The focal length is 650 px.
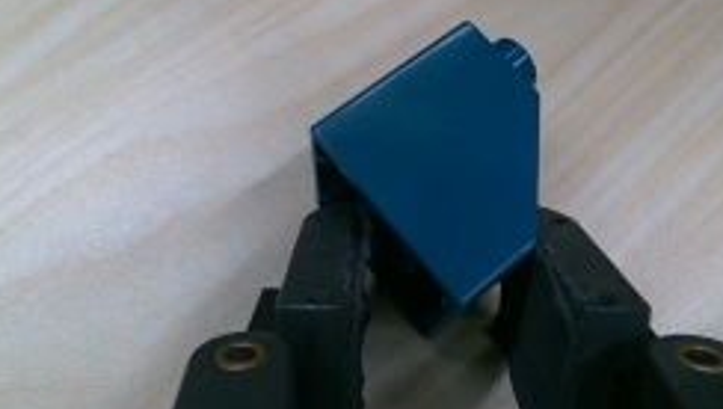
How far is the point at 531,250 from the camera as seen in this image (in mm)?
82

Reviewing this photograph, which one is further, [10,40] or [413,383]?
[10,40]

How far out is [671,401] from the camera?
62mm

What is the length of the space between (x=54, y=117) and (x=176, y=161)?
0.03m

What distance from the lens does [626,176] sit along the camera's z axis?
0.398 ft

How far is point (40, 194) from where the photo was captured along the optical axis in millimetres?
119

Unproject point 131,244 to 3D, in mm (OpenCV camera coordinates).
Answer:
(-41, 7, 116)

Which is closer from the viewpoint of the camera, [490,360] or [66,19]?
[490,360]

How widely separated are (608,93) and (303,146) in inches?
2.40

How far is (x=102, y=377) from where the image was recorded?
0.358 feet

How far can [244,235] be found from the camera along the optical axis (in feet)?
0.38

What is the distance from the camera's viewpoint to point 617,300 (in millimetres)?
72

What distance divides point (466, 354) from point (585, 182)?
0.131 feet

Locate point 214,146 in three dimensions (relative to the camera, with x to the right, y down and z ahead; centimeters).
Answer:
(-2.7, -1.1, 12.2)

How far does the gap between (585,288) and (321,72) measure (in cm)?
7.2

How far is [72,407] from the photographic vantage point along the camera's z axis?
0.353 feet

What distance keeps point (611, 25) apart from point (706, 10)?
2.1 centimetres

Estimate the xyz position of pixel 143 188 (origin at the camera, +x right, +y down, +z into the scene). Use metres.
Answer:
(-0.040, -0.003, 0.120)

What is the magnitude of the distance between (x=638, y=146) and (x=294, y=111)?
0.219 feet

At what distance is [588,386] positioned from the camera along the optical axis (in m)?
0.07
